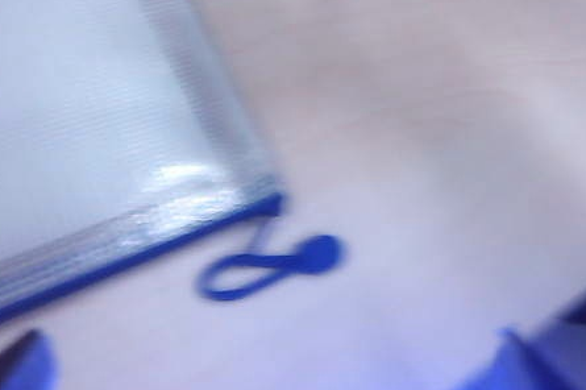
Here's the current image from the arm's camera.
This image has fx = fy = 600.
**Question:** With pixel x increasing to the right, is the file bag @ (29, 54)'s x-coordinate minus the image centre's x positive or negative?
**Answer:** Negative

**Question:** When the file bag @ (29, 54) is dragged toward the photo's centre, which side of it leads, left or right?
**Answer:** Right

